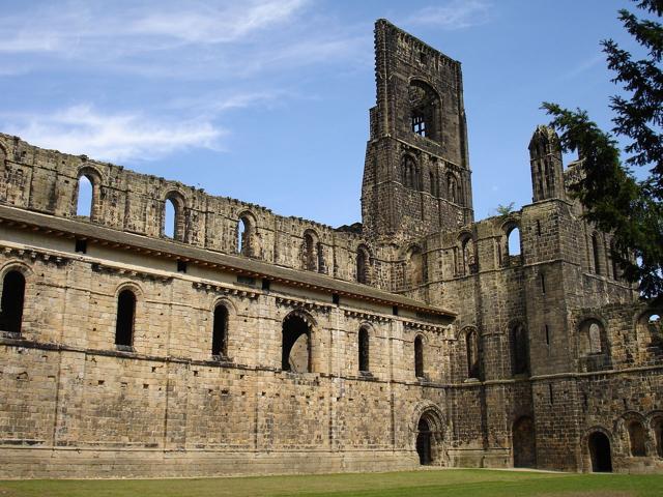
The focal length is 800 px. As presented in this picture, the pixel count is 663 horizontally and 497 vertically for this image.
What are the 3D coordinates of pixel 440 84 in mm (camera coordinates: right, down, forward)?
(7090, -10651, 51656)

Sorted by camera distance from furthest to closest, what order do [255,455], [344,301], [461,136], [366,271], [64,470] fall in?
[461,136], [366,271], [344,301], [255,455], [64,470]

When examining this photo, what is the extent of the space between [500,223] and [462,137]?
1315cm

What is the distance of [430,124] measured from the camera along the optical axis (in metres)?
51.2

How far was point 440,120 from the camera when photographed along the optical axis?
50.6 m

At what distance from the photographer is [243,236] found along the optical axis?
126 ft

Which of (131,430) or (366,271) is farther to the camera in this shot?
(366,271)

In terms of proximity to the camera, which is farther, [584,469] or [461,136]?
[461,136]

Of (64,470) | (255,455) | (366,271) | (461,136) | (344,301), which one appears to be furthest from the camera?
(461,136)

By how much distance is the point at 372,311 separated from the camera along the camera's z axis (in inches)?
1467

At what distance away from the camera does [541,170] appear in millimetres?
38594

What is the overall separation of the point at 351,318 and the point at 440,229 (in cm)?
1341

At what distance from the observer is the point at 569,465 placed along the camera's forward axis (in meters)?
34.5

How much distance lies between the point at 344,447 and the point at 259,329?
6578mm

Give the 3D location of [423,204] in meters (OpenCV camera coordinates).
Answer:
(5.44, -2.61, 47.25)

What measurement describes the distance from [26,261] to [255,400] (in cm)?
1028

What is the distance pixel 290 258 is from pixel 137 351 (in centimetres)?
1285

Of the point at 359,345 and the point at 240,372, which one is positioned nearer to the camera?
the point at 240,372

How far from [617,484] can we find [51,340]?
18782mm

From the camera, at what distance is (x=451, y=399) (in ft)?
131

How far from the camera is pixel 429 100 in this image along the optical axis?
5134cm

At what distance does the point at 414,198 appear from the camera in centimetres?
4716

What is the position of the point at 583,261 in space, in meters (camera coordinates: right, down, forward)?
(12.27, 0.63, 38.72)
